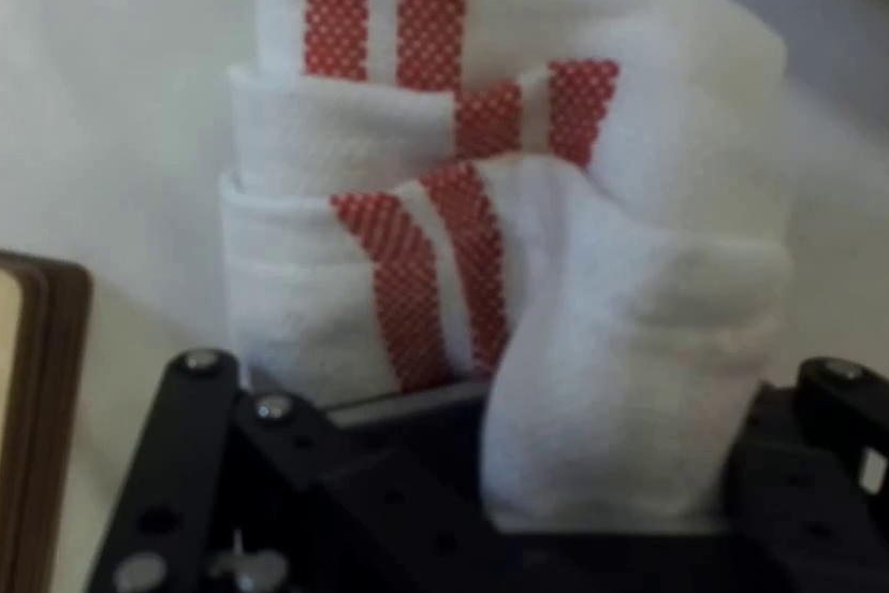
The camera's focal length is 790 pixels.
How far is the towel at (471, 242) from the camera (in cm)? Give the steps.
Real size ≈ 8.6 cm
Endpoints: (223, 226), (791, 263)
Size in pixels = √((791 - 223)² + (263 - 226)²) = 569 px
Distance from the camera = focal length × real size / size in pixels = 790 × 8.6 / 569 = 11.9 cm
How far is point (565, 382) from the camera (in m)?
0.109
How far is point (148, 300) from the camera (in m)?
0.170
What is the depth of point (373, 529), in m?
0.086
